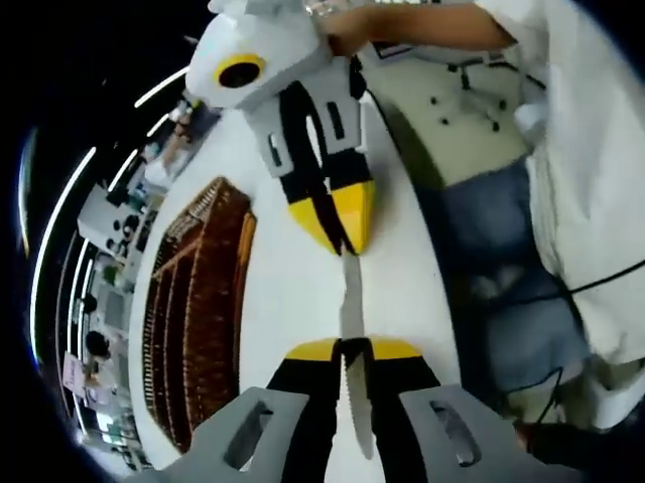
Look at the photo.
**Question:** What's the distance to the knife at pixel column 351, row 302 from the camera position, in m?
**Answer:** Roughly 0.137 m.

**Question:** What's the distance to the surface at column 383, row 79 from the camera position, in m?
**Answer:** Roughly 1.715 m.

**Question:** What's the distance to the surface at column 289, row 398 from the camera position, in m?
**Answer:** Roughly 0.056 m.

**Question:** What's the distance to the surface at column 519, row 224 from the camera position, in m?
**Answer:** Roughly 0.256 m.

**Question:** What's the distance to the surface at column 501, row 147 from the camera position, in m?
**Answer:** Roughly 0.856 m.

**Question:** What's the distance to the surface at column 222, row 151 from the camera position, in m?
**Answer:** Roughly 0.501 m.

